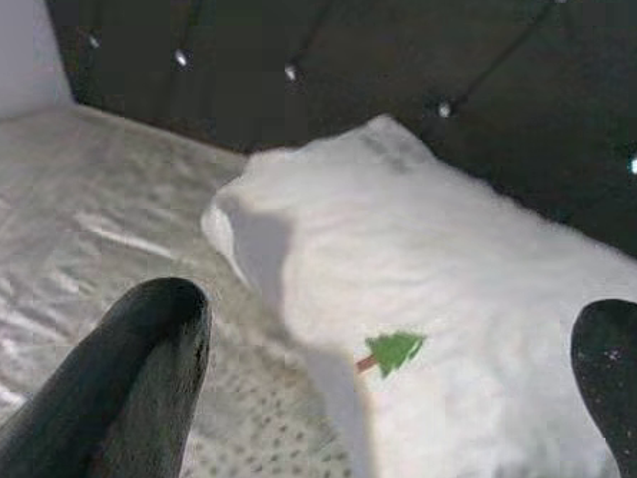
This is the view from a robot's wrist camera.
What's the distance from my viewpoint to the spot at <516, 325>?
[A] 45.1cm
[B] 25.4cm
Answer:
A
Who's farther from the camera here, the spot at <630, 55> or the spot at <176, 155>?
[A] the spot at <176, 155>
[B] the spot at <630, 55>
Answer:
A
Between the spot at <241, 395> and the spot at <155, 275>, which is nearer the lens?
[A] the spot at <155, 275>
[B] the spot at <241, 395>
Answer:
B
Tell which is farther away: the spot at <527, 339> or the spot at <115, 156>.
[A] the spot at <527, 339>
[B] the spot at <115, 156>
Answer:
B
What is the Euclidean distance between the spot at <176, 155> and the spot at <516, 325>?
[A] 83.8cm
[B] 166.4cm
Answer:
A
